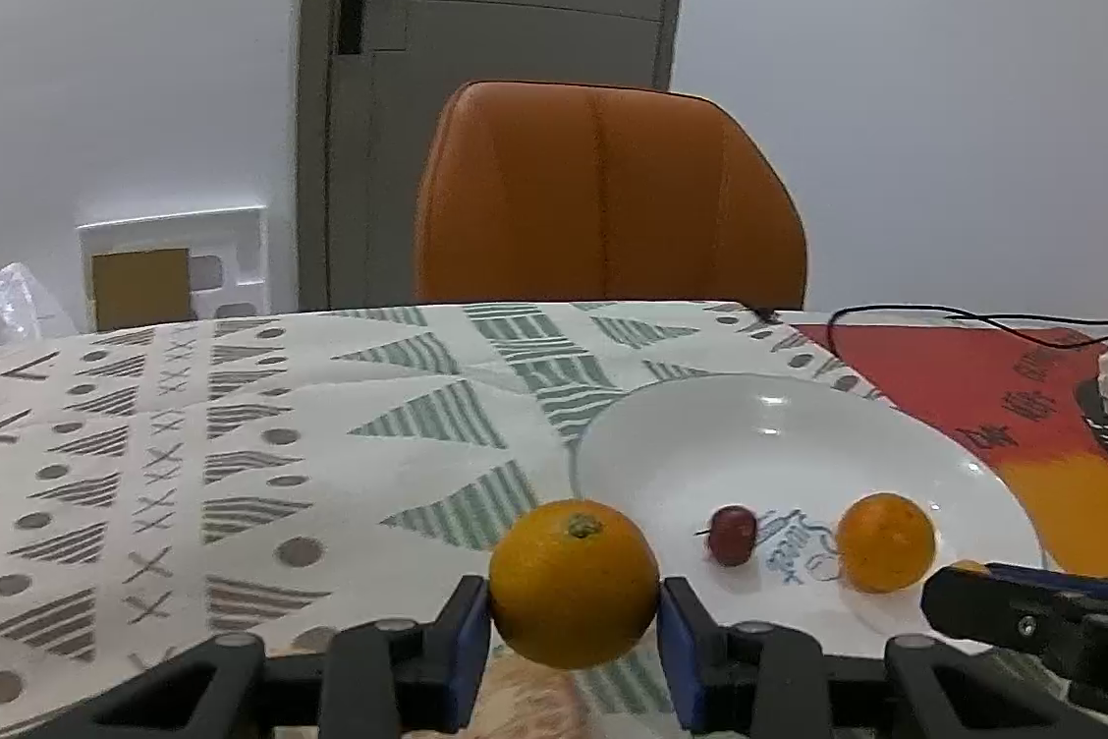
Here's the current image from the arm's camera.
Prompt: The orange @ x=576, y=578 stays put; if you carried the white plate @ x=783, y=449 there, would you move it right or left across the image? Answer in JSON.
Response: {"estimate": "left"}

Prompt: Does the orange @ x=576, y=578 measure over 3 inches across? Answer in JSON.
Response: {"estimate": false}

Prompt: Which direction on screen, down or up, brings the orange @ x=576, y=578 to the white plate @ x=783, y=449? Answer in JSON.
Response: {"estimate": "up"}

